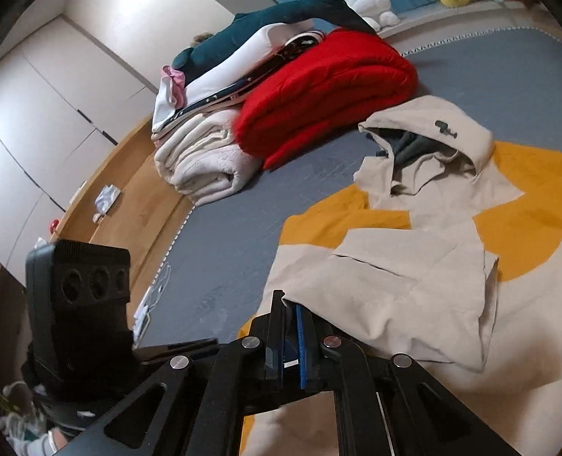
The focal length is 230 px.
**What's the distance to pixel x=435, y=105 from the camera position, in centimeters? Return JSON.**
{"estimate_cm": 31.9}

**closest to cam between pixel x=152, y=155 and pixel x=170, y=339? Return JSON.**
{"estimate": "pixel x=170, y=339"}

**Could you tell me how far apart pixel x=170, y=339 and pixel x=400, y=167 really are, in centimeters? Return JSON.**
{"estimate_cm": 72.6}

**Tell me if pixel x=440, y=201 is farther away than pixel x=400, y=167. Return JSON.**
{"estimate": false}

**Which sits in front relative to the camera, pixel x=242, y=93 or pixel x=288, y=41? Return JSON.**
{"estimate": "pixel x=288, y=41"}

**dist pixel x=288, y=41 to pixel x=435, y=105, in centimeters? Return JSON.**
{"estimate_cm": 45.4}

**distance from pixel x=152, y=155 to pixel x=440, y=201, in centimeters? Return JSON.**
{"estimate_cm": 128.3}

